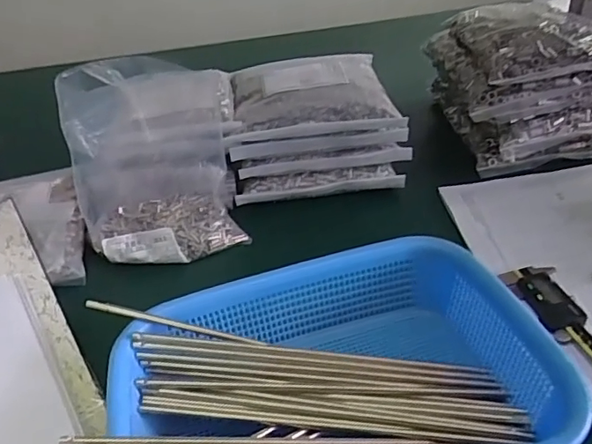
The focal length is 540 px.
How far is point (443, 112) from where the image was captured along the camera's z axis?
72.5cm

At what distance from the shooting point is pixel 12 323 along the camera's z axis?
1.525 feet

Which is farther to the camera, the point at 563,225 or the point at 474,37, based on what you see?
the point at 474,37

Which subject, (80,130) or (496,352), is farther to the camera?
(80,130)

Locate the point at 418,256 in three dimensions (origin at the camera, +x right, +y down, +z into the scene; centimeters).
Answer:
(10.0, 2.9, 45.0)

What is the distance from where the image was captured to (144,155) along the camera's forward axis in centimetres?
55.5

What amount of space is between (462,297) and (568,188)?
233 mm

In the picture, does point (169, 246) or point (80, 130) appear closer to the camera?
point (80, 130)

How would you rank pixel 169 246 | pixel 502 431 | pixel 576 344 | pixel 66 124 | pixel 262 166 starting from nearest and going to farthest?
1. pixel 502 431
2. pixel 576 344
3. pixel 66 124
4. pixel 169 246
5. pixel 262 166

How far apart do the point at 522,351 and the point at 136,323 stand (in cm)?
27.9

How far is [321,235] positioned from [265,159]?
123 millimetres

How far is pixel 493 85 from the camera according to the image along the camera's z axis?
56.7 centimetres

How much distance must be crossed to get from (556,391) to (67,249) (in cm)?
46.0

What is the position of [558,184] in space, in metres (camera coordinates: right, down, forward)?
(0.281, -0.040, 0.593)

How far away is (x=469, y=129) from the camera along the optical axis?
2.180ft

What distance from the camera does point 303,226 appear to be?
660mm

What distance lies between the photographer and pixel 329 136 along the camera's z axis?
0.59m

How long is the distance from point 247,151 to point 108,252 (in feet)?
0.59

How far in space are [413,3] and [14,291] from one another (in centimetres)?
168.4

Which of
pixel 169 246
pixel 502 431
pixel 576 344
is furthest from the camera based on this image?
pixel 169 246

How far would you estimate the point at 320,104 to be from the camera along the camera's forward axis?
0.58 m

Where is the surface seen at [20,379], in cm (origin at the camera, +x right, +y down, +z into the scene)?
(-21.9, 12.5, 42.8)

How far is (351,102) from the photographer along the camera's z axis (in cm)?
57.7
